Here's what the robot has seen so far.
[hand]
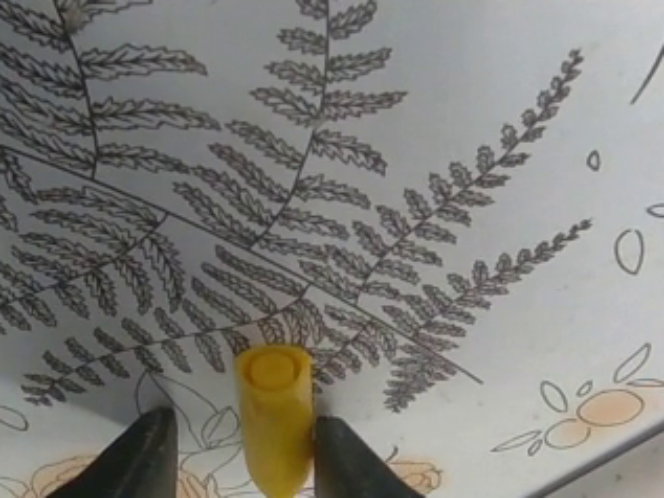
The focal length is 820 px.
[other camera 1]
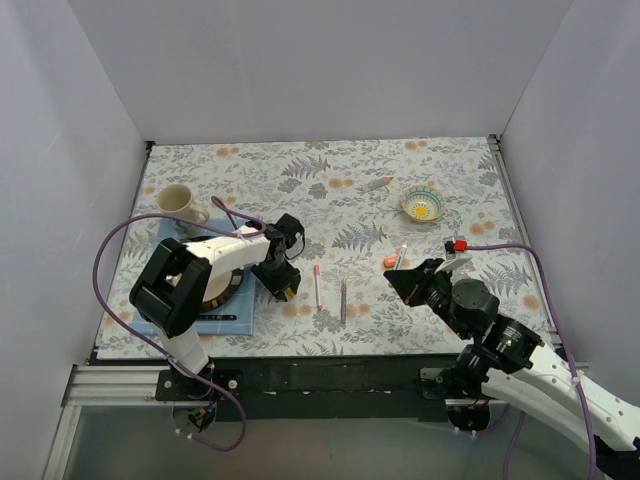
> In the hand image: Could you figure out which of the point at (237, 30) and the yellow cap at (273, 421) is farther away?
The yellow cap at (273, 421)
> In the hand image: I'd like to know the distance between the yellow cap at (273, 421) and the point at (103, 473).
Approximately 0.039 metres
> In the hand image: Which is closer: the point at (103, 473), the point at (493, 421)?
The point at (103, 473)
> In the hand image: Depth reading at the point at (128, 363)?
Approximately 0.132 metres
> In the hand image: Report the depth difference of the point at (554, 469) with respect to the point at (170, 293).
Approximately 0.047 metres
